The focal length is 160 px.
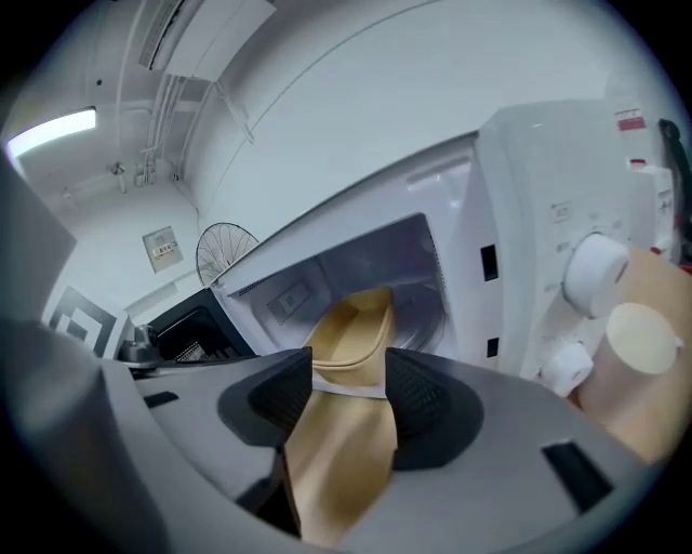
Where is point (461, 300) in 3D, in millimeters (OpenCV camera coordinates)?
(81, 19, 103)

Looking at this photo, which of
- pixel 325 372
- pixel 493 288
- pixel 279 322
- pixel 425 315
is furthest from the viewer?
pixel 279 322

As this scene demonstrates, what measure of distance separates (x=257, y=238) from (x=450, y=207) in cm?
98.1

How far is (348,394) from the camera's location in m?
0.219

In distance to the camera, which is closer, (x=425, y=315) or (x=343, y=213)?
(x=343, y=213)

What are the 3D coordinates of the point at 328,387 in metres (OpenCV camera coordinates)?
(-0.032, 0.183, 0.231)

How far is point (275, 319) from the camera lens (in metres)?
0.318

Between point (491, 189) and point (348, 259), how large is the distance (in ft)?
1.253

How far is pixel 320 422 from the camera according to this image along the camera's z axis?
0.664 feet

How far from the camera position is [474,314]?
103 millimetres

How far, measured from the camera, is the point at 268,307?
309 millimetres

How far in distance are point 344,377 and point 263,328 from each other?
0.560 ft

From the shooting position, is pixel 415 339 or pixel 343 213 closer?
pixel 343 213

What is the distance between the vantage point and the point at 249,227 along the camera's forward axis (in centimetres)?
85.6

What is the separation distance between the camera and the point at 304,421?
0.693 feet

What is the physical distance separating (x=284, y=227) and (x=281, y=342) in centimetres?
26.8

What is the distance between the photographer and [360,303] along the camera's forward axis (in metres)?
0.308
